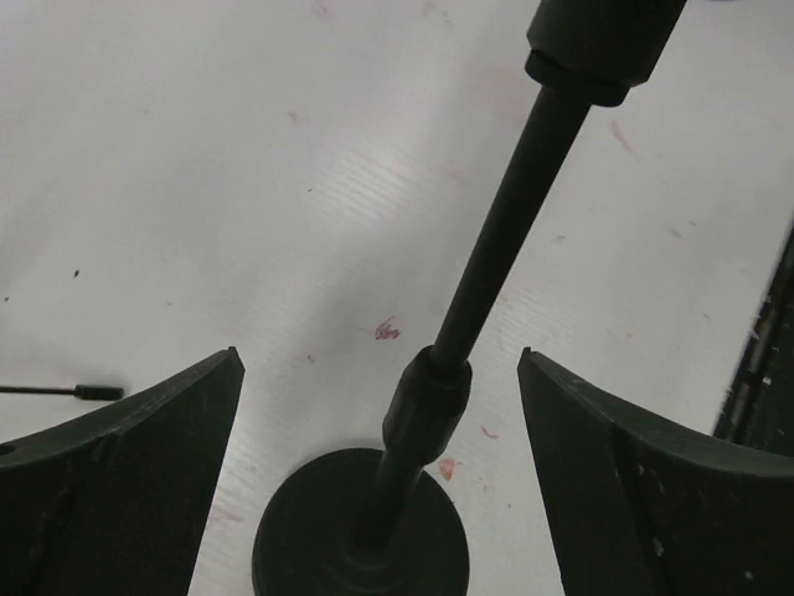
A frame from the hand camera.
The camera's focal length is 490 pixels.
**distance from fingertips to the round-base stand at 307,555? Reply in plain English.**
6.3 inches, roughly.

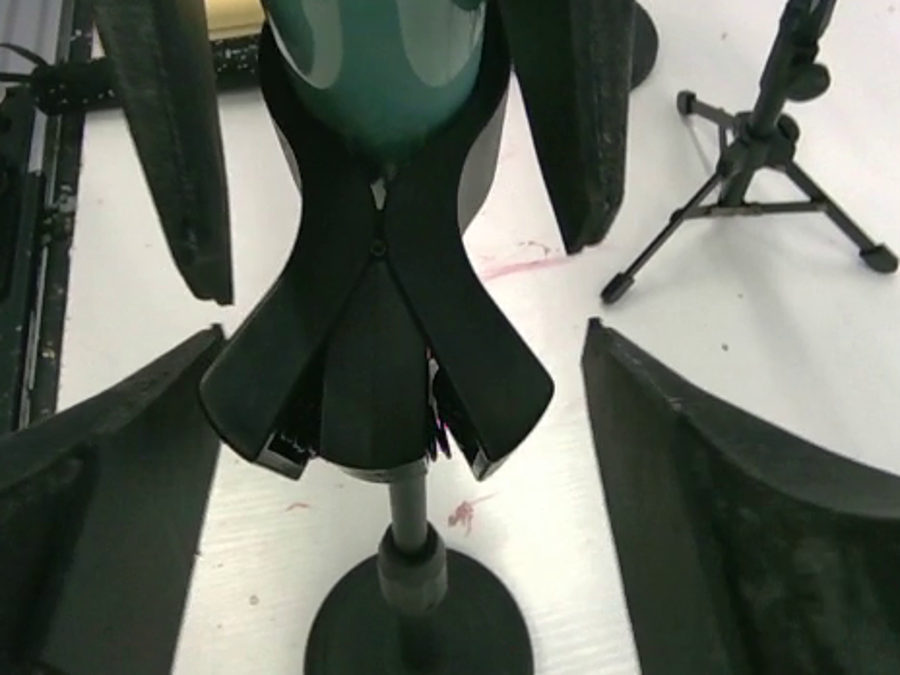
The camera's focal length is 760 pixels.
**distance from fingertips to the round-base stand at 478,639? Reply in plain English.**
11.2 inches, roughly.

